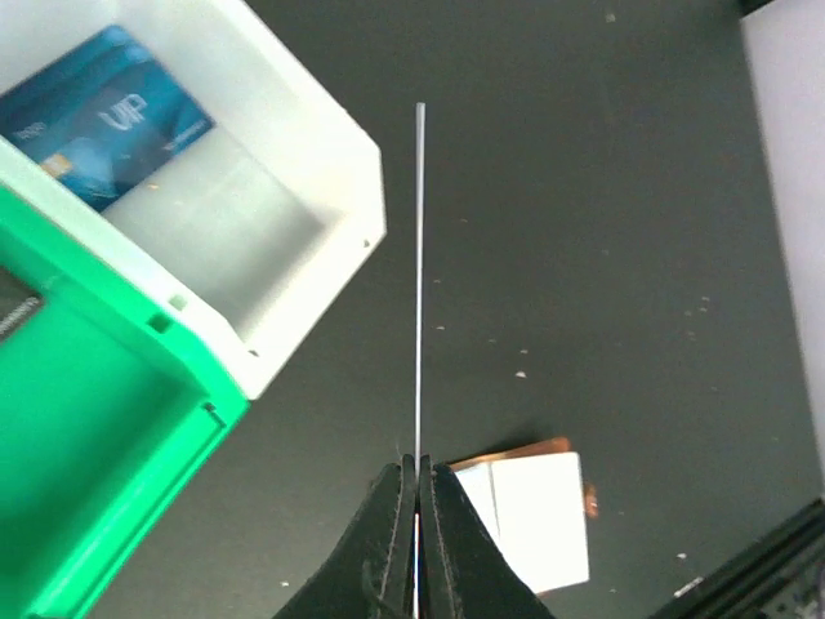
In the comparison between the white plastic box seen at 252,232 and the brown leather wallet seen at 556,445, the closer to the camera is the white plastic box.
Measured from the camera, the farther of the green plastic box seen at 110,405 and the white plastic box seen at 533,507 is the white plastic box.
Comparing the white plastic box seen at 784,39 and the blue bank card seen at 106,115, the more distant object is the white plastic box.
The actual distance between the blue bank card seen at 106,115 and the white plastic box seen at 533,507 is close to 342mm.
